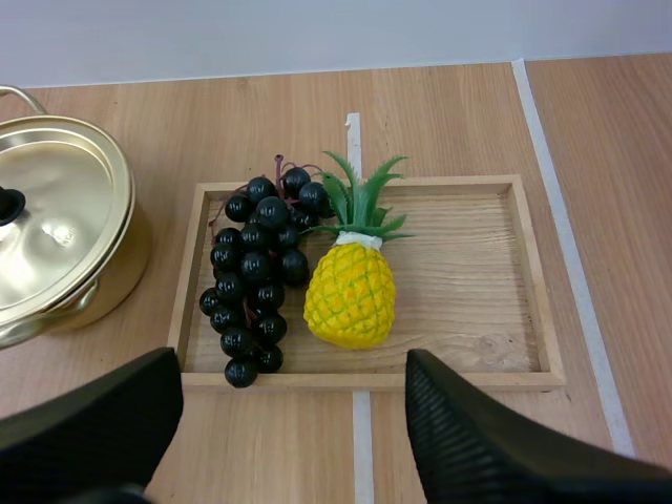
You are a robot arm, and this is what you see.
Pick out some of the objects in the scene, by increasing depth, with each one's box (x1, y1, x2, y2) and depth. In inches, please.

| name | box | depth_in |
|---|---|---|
| yellow toy pineapple | [303, 152, 407, 349] | 9.4 |
| black grape bunch | [200, 154, 334, 387] | 10.4 |
| gold metal pot | [0, 86, 150, 349] | 10.5 |
| wooden tray | [168, 175, 565, 391] | 11.8 |

